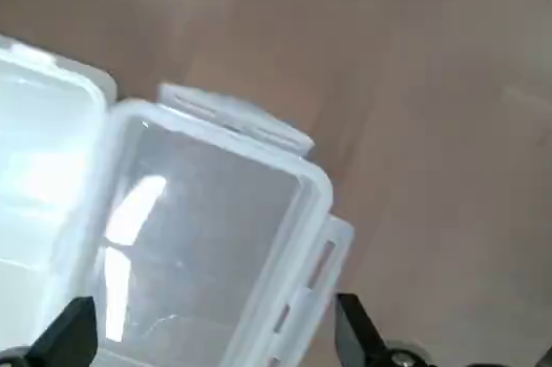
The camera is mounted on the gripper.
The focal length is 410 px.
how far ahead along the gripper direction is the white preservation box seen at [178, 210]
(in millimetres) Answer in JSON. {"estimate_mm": 234}
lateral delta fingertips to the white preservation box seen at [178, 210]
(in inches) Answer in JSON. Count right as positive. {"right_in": -2.1}
